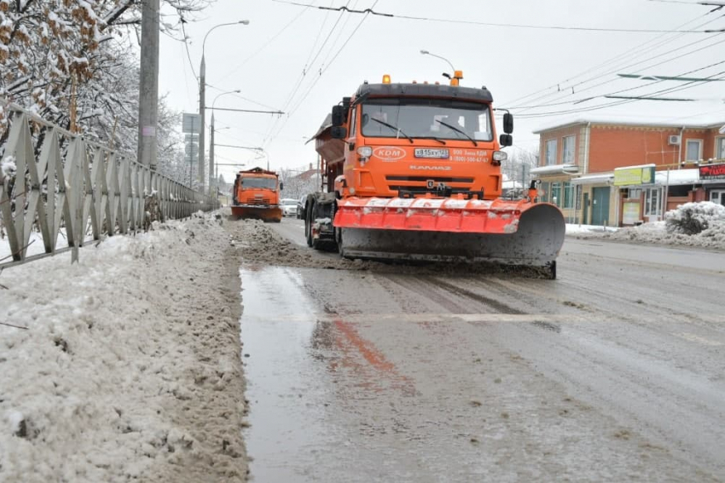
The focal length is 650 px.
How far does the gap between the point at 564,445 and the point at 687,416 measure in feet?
2.96

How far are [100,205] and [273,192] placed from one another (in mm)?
27786

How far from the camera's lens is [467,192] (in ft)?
34.2

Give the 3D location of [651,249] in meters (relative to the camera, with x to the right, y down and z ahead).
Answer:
(8.88, 0.24, 20.12)

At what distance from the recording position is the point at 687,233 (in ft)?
82.2

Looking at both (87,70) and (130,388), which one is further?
(87,70)

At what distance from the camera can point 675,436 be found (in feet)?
10.8

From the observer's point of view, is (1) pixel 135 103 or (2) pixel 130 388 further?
(1) pixel 135 103

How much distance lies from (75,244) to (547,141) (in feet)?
151

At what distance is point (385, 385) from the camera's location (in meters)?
4.12

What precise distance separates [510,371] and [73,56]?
8.37m

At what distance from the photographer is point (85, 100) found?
59.7ft

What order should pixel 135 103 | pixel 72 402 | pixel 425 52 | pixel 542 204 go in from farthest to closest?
pixel 425 52
pixel 135 103
pixel 542 204
pixel 72 402

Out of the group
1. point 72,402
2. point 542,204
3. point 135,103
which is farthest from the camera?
point 135,103

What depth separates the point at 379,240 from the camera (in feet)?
32.9

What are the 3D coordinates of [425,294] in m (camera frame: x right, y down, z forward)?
(0.73, 0.62, 7.67)

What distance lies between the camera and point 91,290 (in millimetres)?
4875

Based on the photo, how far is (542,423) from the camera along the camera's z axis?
3.46 metres

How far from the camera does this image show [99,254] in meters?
6.79

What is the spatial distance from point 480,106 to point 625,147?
36.3 metres

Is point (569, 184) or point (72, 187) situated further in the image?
point (569, 184)

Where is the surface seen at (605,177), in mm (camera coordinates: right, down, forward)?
(14791, -3899, 39906)

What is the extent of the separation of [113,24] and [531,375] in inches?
533
